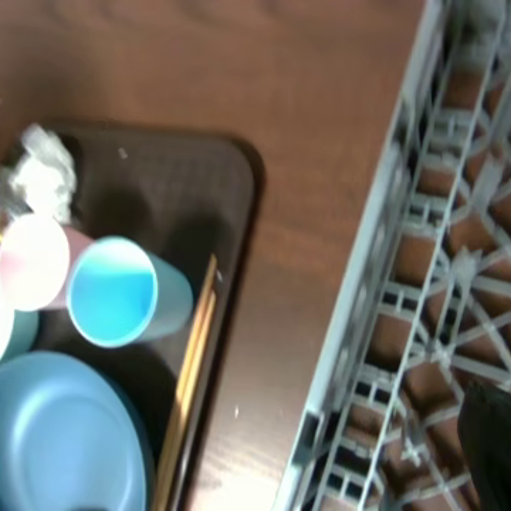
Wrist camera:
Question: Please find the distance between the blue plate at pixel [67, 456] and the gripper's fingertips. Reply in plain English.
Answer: The blue plate is located 38.0 centimetres from the end effector's fingertips.

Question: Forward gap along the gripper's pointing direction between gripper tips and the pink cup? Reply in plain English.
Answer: Counting only the direction the gripper points, the pink cup is ahead of the jaw tips by 27.0 centimetres.

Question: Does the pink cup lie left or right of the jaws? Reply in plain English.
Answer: Measured against the claw, the pink cup lies left.

